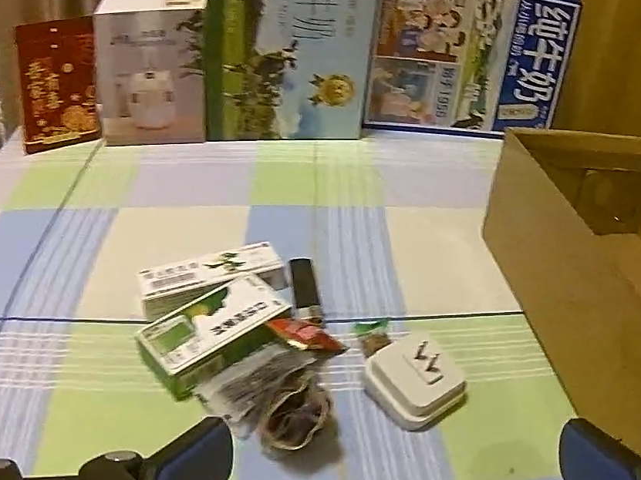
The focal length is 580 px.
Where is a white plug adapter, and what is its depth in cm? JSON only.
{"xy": [416, 380], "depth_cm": 40.9}
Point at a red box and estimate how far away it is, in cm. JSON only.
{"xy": [58, 86], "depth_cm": 59.5}
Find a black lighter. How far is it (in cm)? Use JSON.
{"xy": [305, 283], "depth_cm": 51.0}
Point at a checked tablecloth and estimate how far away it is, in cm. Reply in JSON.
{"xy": [50, 275], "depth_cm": 47.5}
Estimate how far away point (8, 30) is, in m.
1.240
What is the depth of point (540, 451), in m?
0.409
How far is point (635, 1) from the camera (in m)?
0.802
